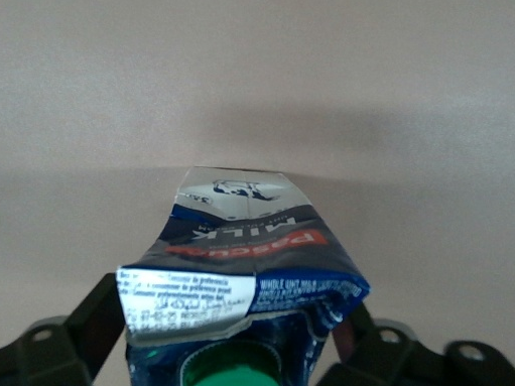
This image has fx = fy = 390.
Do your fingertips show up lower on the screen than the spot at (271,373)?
No
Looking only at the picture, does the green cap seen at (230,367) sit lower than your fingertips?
Yes
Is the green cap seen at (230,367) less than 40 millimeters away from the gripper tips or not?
No
